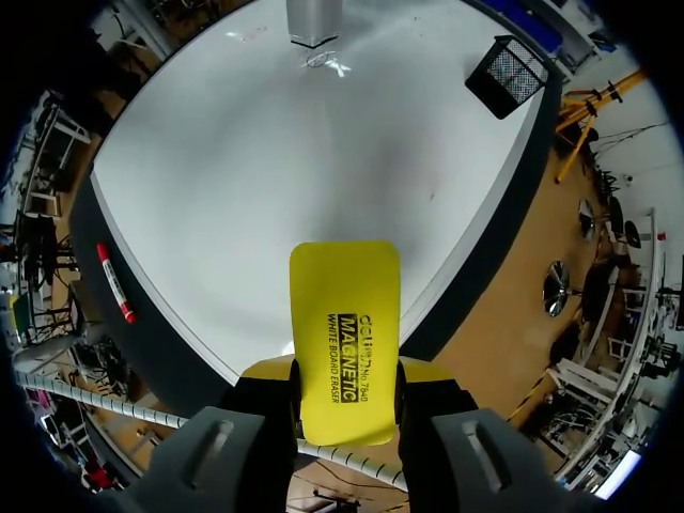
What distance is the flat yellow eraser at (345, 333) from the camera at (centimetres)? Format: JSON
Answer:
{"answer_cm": 9.3}
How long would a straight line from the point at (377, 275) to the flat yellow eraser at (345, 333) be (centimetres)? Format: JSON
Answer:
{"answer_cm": 2.8}
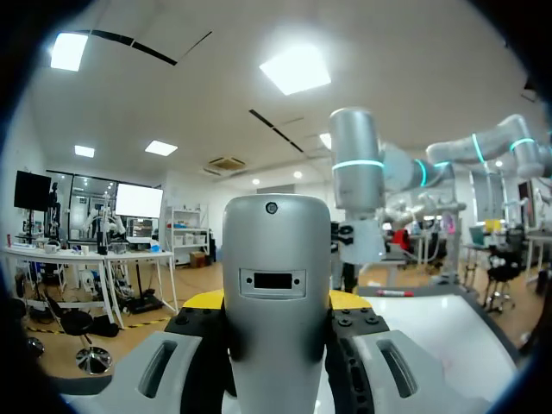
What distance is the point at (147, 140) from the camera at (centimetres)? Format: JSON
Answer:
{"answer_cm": 258.3}
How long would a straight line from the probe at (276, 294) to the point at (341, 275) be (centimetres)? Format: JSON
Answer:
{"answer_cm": 29.2}
